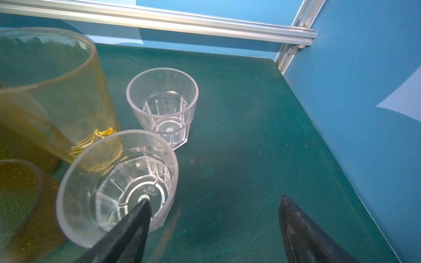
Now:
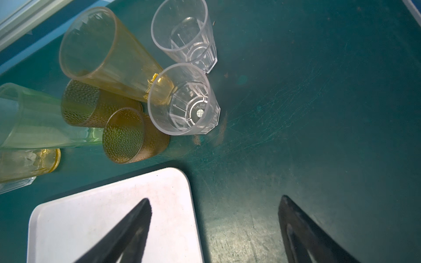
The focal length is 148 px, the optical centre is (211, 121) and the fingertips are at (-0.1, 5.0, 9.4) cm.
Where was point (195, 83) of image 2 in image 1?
[154, 160]
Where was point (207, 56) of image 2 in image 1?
[179, 134]
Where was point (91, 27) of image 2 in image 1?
[45, 46]
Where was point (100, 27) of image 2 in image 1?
[58, 52]
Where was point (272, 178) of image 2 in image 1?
out of view
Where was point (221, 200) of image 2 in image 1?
out of view
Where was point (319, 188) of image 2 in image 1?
out of view
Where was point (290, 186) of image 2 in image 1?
out of view
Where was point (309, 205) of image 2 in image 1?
out of view
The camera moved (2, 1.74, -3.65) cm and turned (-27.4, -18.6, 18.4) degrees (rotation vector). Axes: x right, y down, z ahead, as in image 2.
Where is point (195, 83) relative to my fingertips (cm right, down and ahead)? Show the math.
Same point in image 1: (154, 160)
Lens distortion: small
Without the rotation = (154, 160) rotated by (27.4, 18.6, -18.4) degrees = (208, 96)
Shift in x = 208 - 195 = 13 px
Pixels from centre = 208 - 211 = -3 px
Depth = (focal length × move right - pixels from centre × move ahead) / shift = (148 × 2 - (-3) × (-3.65)) / 13 = (296 - 10.95) / 13 = 285.05 / 13 = 21.9 cm
Right of the camera ≈ -2.4 cm
Down from the camera ≈ -5.1 cm
Offset = (right, down, depth) - fingertips = (-2.4, -5.1, 21.9) - (-0.1, 5.0, 9.4) = (-2.3, -10.1, 12.5) cm
Would closing now pinch that exact spot? no
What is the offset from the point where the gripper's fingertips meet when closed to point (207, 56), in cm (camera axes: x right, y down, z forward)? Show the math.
Same point in image 1: (179, 134)
Lens distortion: small
Without the rotation = (179, 134) rotated by (27.4, 18.6, -18.4) degrees = (221, 63)
Shift in x = 221 - 207 = 14 px
Pixels from centre = 221 - 211 = 10 px
Depth = (focal length × move right - pixels from centre × move ahead) / shift = (148 × 2 - 10 × (-3.65)) / 14 = (296 - (-36.5)) / 14 = 332.5 / 14 = 23.8 cm
Right of the camera ≈ -0.7 cm
Down from the camera ≈ -9.6 cm
Offset = (right, down, depth) - fingertips = (-0.7, -9.6, 23.8) - (-0.1, 5.0, 9.4) = (-0.6, -14.6, 14.4) cm
Would closing now pinch that exact spot? no
